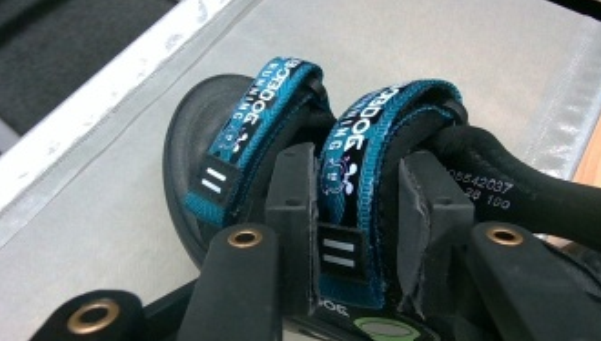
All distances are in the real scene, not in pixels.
The spot at (352,243) and the spot at (255,51) are twenty centimetres apart.
The spot at (40,39) and the spot at (97,276) are one hundred fifty-seven centimetres apart.
The spot at (472,179) and the spot at (547,46) are nineteen centimetres apart.
Checking the spot at (79,245) against the spot at (547,46), the one with less depth is the spot at (79,245).
Of the spot at (472,179) and the spot at (97,276), the more remote from the camera is the spot at (97,276).
Along the optical axis, the spot at (40,39) lies beyond the spot at (255,51) by one hundred nineteen centimetres.
The distance between the camera and the spot at (352,243) comes out to nine centimetres.
